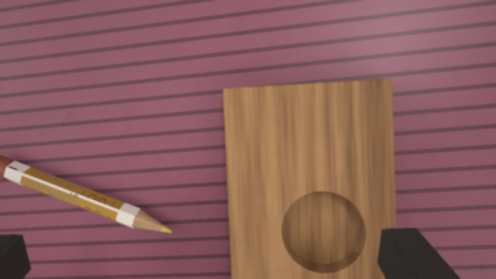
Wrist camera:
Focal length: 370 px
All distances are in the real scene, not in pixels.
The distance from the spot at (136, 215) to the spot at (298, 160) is 0.08 m.
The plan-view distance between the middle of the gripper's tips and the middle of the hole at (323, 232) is 0.04 m.
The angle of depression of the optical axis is 82°.
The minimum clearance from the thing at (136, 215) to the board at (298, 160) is 0.03 m.
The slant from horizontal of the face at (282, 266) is 0°.
